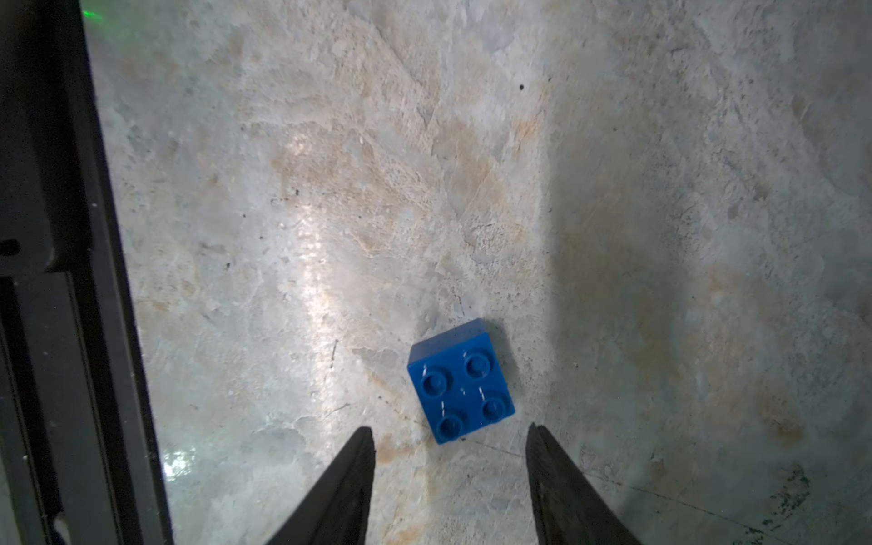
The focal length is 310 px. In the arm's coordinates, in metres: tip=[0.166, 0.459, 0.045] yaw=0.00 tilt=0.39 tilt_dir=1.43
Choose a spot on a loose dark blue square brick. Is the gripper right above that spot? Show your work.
Loose dark blue square brick: at (460, 382)
Going straight down, the gripper lands at: (441, 415)
Offset right in the image ≈ 0.007 m
Offset up in the image ≈ 0.012 m
Image right, in the arm's axes = (cos(yaw), sin(yaw)) = (cos(0.00), sin(0.00)) = (1.000, 0.000)
Image up, in the arm's axes = (-sin(yaw), cos(yaw)) = (0.000, 1.000)
Move = offset right * image right + offset up * image up = 0.007 * (1.000, 0.000) + 0.012 * (0.000, 1.000) = (0.007, 0.012) m
New position = tip + move = (0.166, 0.459) + (0.007, 0.012) = (0.173, 0.471) m
Length of the move = sqrt(0.007^2 + 0.012^2) = 0.014 m
Lined up (within 0.02 m)? 0.014 < 0.02, so yes
